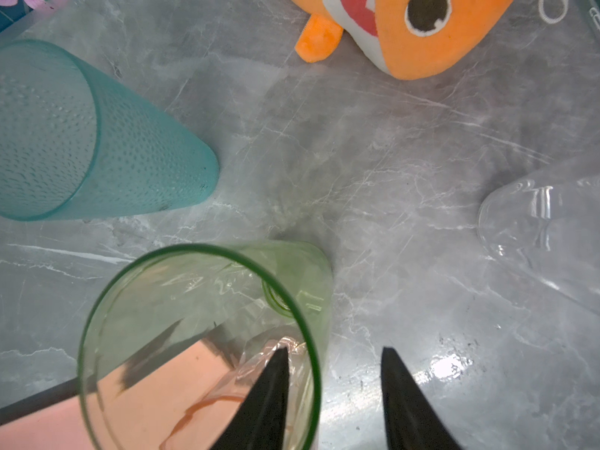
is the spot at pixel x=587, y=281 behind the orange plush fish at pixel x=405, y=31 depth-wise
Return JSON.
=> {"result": true}
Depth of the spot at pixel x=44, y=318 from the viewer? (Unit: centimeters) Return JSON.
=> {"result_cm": 28.2}
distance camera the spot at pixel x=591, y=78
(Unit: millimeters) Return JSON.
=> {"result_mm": 166}
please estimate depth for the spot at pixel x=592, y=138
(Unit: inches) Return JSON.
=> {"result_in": 6.6}
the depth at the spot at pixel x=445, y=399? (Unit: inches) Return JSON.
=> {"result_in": 7.7}
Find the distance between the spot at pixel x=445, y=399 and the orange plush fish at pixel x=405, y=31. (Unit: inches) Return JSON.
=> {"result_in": 10.0}
